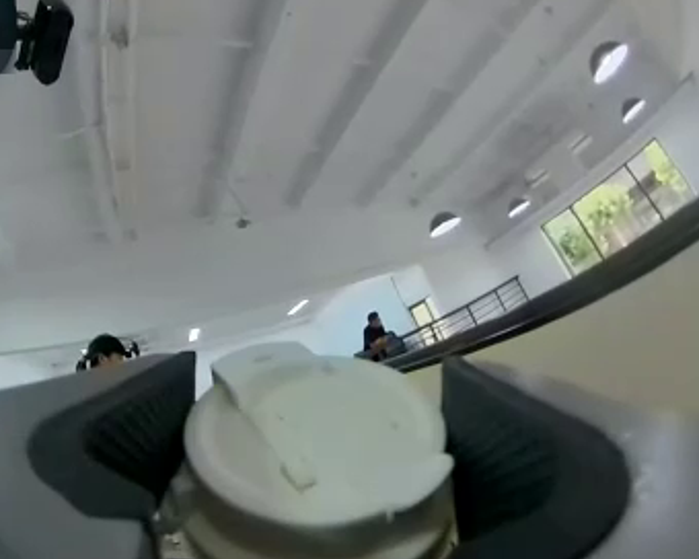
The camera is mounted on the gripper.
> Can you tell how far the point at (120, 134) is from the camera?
2.14 m
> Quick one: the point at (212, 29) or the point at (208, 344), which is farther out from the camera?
the point at (208, 344)
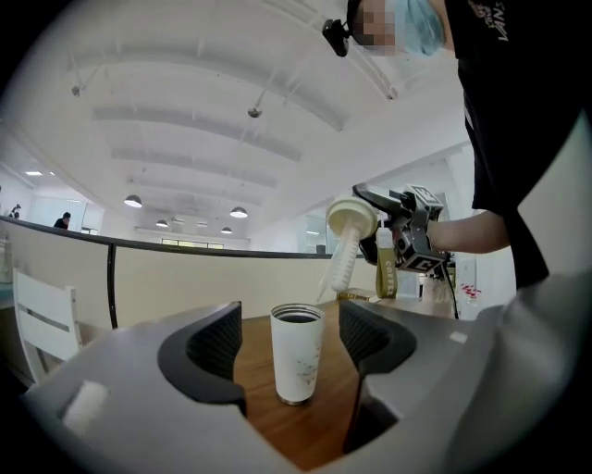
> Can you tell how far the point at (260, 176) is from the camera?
4.21 m
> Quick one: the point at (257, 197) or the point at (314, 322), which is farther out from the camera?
the point at (257, 197)
